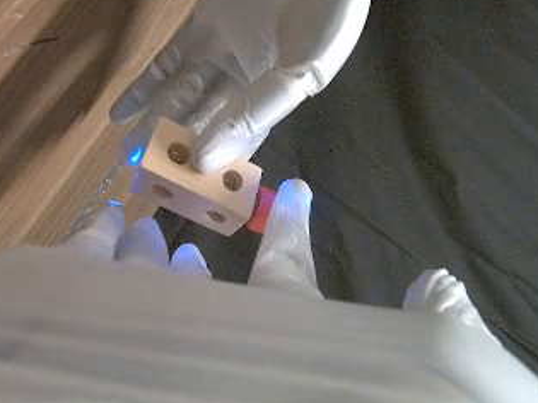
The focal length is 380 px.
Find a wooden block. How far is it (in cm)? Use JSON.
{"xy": [212, 198], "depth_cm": 19.5}
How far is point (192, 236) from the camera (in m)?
0.665
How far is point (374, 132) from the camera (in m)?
0.765
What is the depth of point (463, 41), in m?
0.827
